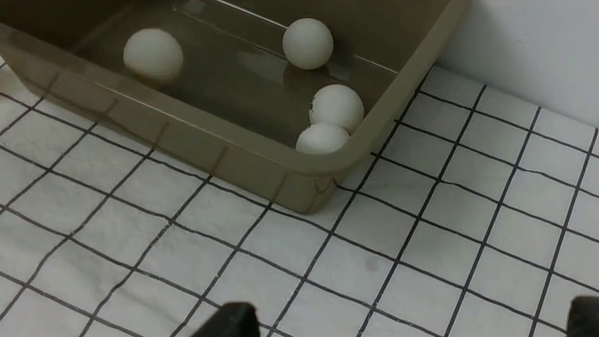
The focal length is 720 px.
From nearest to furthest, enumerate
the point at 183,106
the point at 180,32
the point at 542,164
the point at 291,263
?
the point at 183,106 < the point at 291,263 < the point at 542,164 < the point at 180,32

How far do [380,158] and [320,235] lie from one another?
0.083 m

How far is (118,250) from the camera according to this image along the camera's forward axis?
47.2 cm

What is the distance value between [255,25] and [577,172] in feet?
0.953

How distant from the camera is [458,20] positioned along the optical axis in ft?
1.630

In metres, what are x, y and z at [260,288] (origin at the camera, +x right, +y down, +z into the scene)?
(-0.024, 0.075, 0.456)

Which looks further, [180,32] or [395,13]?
[180,32]

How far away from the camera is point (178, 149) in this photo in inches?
19.93

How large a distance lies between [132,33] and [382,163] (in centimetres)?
23.6

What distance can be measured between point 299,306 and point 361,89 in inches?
7.94

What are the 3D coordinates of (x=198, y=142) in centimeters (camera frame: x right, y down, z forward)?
(-6.4, -1.7, 47.5)

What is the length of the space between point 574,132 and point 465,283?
6.91 inches

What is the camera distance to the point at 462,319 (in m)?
0.443

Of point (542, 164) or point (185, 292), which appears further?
point (542, 164)

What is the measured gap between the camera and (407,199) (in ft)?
1.659

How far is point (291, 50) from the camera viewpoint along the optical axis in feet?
1.880

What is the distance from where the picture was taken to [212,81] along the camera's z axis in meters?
0.576

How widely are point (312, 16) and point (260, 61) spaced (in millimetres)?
58

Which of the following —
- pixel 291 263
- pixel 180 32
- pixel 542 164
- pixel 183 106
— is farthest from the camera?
pixel 180 32

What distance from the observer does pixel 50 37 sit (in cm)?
57.1

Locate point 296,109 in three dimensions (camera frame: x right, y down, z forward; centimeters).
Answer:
(-0.2, -4.5, 55.7)

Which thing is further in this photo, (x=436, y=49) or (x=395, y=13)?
(x=395, y=13)

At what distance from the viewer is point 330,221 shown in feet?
1.611
